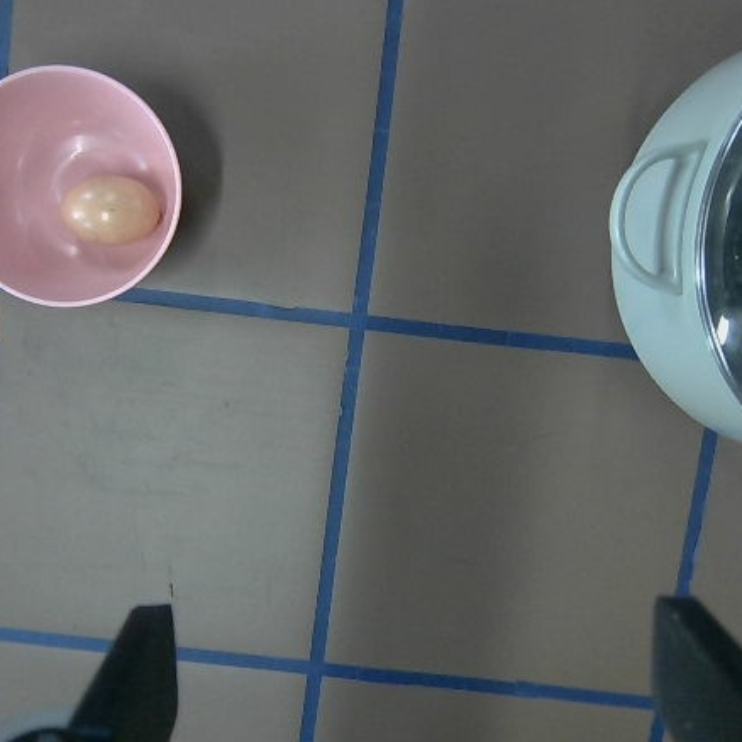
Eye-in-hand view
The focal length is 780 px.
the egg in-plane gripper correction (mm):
left: 153, up: 101
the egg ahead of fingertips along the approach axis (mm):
317
